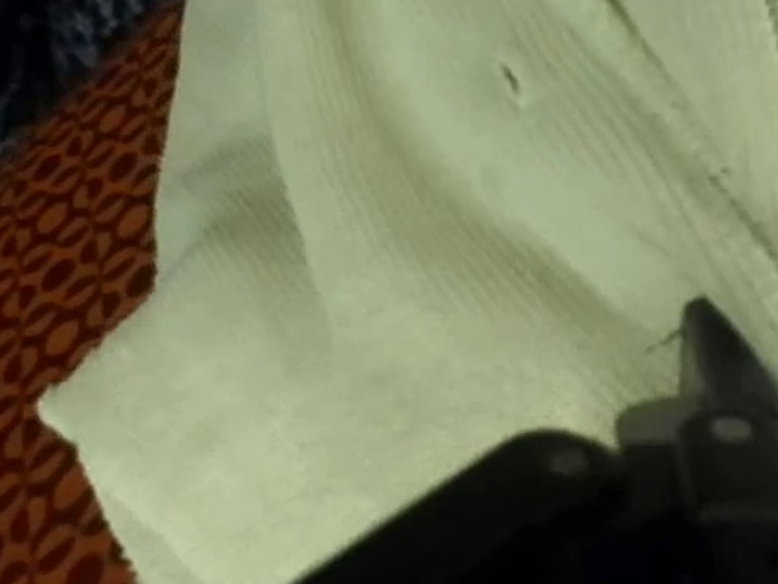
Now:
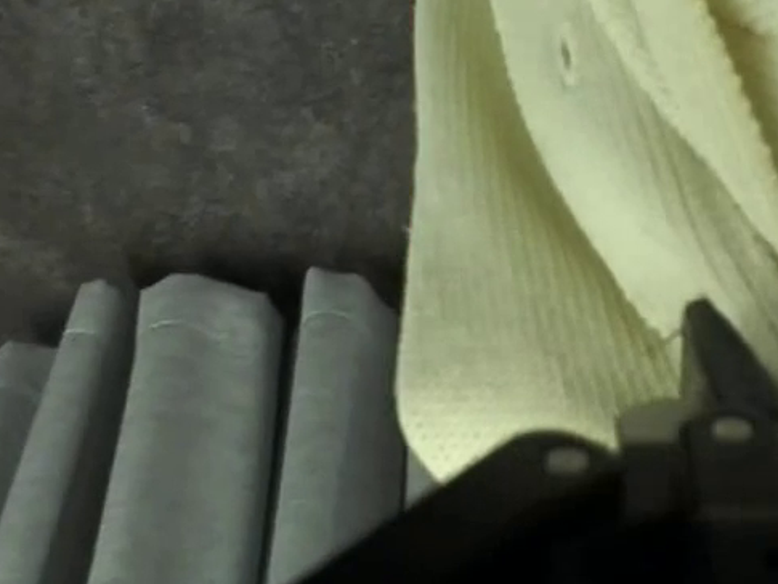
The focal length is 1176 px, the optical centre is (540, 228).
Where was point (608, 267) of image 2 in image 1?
moved
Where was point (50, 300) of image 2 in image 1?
out of view
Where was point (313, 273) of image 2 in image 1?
out of view
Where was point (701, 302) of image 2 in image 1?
moved
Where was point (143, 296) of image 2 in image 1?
out of view
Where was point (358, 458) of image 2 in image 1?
out of view
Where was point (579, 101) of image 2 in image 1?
moved
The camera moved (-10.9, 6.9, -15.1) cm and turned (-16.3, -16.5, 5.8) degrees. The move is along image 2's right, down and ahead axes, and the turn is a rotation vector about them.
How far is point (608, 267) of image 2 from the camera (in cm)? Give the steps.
Same point in image 1: it moved, so can't triangulate
Estimated depth ≈ 19.0 cm
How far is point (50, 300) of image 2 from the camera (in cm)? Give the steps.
Same point in image 1: out of view, so can't triangulate
Estimated depth ≈ 191.4 cm
